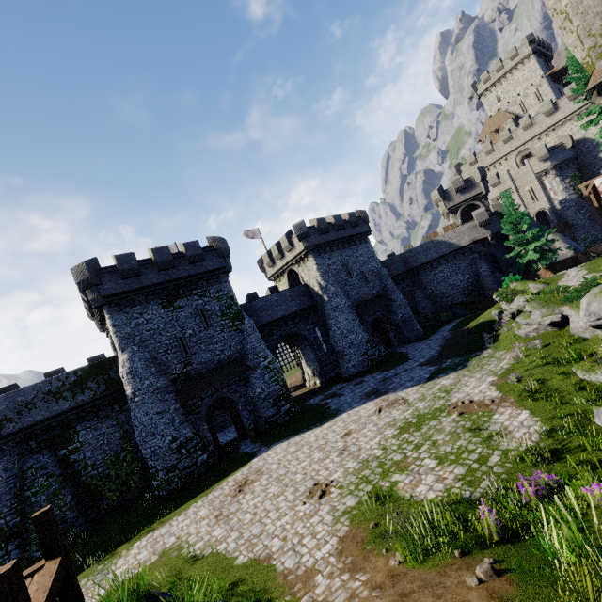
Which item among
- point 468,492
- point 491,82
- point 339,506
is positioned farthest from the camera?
point 491,82

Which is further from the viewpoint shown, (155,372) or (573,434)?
(155,372)

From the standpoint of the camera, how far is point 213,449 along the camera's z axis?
22734 millimetres

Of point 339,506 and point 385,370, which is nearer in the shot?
point 339,506

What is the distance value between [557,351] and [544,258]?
21.3 meters

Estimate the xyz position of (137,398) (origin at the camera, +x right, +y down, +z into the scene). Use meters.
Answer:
(-11.38, 6.79, 20.98)

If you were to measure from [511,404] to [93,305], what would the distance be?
25642 millimetres

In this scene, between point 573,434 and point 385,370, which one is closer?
point 573,434

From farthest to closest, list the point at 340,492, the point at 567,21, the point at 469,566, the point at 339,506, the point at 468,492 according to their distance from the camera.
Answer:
the point at 567,21 > the point at 340,492 > the point at 339,506 > the point at 468,492 > the point at 469,566

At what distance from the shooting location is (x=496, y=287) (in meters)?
37.0

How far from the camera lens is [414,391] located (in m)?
18.6

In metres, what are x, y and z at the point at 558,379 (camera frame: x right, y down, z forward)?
(10.65, 3.25, 12.46)

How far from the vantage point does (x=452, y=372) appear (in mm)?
19172

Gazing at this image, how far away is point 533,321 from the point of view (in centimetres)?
1744

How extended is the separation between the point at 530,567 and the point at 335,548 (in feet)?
18.4

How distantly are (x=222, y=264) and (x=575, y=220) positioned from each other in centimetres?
5180

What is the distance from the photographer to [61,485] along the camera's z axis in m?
19.7

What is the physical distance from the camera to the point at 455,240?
39.1m

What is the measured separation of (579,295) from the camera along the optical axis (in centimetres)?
1587

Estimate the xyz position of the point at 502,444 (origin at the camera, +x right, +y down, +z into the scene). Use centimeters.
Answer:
(709, 504, 1057)

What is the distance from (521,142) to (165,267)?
58.8 meters

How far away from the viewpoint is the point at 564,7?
18641 mm

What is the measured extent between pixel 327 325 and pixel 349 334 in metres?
3.08
